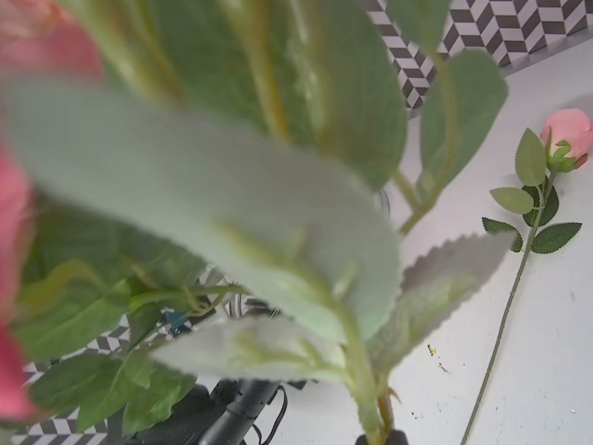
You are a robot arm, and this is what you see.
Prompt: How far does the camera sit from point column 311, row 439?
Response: 454mm.

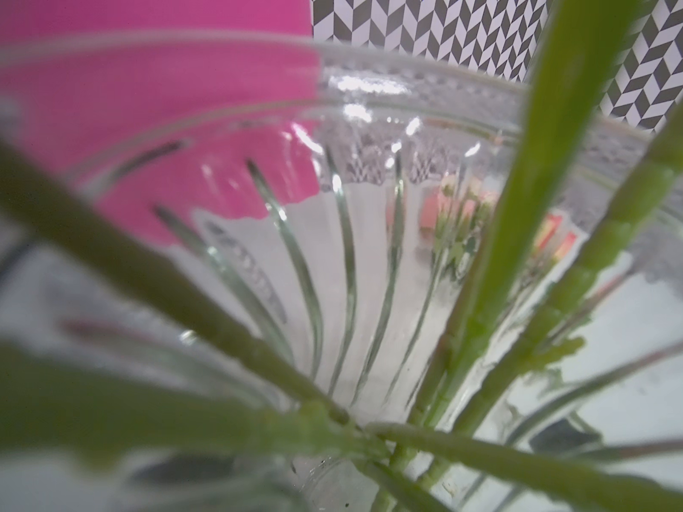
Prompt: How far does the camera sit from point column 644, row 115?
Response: 544mm.

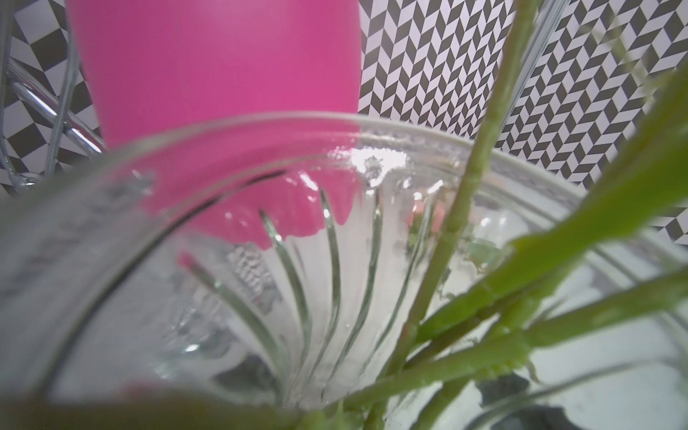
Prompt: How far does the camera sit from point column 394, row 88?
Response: 463mm.

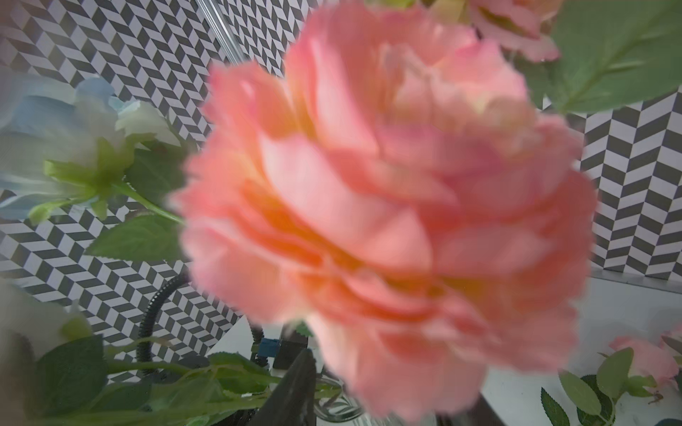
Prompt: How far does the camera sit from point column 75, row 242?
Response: 511mm.

